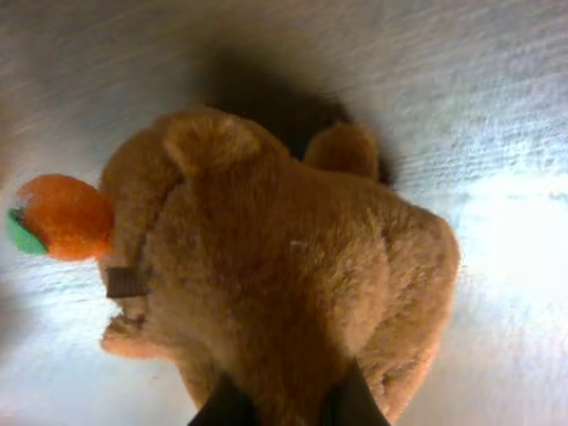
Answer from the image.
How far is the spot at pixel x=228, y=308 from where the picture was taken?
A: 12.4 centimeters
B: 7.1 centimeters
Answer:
B
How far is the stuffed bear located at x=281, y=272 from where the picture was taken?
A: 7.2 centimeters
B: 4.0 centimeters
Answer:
A
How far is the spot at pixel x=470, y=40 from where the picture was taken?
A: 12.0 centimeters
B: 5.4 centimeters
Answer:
A
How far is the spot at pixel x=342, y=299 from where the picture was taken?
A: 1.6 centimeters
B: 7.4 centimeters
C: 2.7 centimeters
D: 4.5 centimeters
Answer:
B
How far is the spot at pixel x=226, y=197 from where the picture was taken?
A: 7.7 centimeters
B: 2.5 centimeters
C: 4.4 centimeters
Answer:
A
